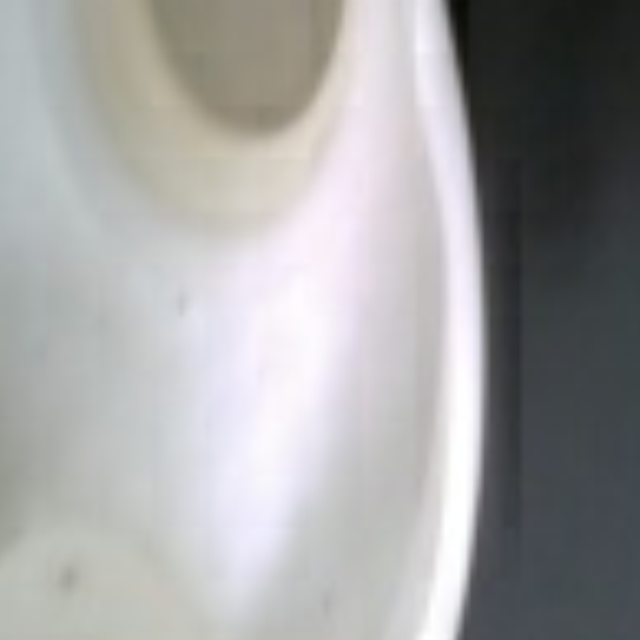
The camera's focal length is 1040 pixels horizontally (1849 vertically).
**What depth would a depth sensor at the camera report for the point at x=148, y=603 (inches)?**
4.8

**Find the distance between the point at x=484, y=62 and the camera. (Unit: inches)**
5.0

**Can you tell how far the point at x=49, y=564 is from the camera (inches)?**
4.8

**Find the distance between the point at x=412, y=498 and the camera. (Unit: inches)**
4.6

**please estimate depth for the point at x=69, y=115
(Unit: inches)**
4.7

